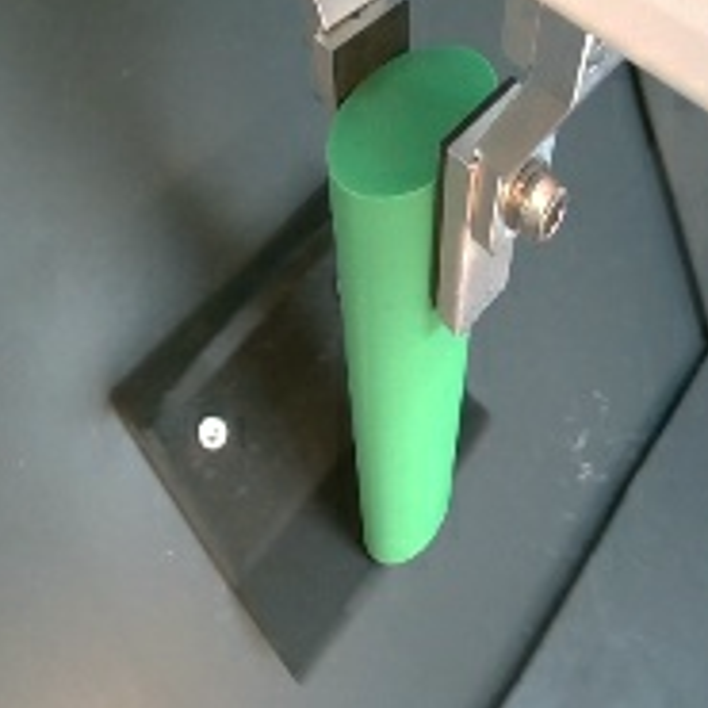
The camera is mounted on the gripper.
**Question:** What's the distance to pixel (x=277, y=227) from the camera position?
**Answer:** 25.8 cm.

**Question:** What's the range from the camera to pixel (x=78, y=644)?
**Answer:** 22.6 cm.

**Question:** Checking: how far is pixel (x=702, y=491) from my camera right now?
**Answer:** 36.5 cm.

